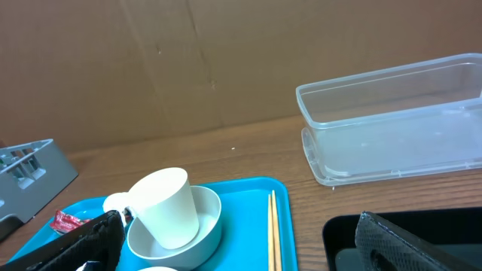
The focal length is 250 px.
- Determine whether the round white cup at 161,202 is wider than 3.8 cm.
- yes
